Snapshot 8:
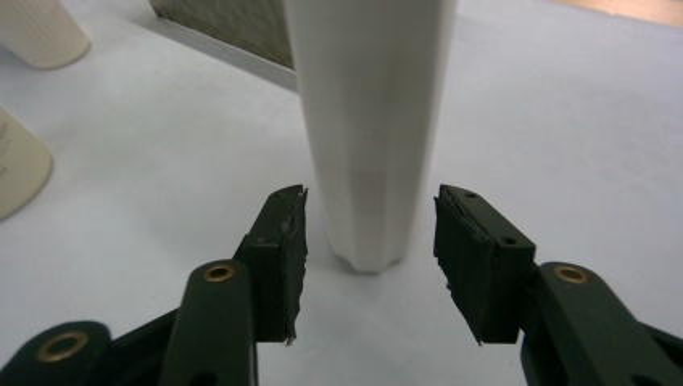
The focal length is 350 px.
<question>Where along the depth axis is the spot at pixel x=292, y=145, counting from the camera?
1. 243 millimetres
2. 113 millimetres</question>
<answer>1. 243 millimetres</answer>
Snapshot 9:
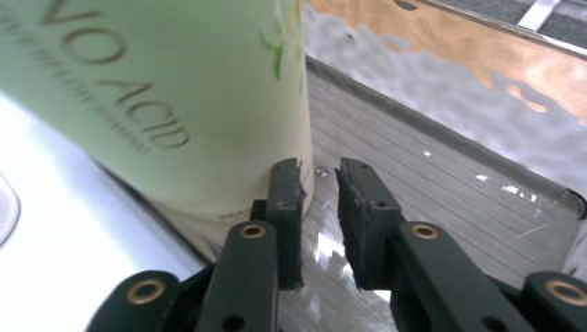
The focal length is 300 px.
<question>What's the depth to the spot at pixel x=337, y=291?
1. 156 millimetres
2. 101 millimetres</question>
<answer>1. 156 millimetres</answer>
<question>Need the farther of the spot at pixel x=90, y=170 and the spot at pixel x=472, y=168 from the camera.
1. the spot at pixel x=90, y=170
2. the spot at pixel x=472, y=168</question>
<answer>1. the spot at pixel x=90, y=170</answer>
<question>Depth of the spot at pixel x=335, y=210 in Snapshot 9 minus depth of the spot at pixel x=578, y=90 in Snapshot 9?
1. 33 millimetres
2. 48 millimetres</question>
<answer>2. 48 millimetres</answer>
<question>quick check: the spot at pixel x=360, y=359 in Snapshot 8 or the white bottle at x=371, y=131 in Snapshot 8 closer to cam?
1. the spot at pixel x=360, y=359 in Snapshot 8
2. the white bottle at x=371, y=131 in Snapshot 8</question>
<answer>2. the white bottle at x=371, y=131 in Snapshot 8</answer>
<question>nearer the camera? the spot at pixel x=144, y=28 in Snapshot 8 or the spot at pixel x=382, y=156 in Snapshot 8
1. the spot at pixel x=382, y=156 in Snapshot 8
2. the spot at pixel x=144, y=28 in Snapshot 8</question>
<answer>1. the spot at pixel x=382, y=156 in Snapshot 8</answer>
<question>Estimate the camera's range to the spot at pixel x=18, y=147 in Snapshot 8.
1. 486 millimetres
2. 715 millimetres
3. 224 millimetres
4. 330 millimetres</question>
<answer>3. 224 millimetres</answer>
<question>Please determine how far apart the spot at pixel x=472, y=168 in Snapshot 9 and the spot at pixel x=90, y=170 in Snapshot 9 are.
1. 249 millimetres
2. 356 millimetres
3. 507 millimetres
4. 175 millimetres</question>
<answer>1. 249 millimetres</answer>
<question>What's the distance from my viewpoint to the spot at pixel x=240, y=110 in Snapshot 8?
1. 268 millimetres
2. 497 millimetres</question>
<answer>1. 268 millimetres</answer>
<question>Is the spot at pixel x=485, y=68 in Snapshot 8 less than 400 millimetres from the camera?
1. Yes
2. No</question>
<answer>1. Yes</answer>
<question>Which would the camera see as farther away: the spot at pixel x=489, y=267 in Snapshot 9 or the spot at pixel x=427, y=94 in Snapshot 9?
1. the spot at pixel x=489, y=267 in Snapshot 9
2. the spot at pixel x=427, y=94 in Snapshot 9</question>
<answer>2. the spot at pixel x=427, y=94 in Snapshot 9</answer>
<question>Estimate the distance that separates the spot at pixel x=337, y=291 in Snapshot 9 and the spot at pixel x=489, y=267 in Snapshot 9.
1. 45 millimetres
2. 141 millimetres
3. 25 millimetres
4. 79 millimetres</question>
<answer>4. 79 millimetres</answer>
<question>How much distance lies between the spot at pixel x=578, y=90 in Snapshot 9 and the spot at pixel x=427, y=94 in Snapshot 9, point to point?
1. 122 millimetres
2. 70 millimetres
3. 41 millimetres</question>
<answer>2. 70 millimetres</answer>
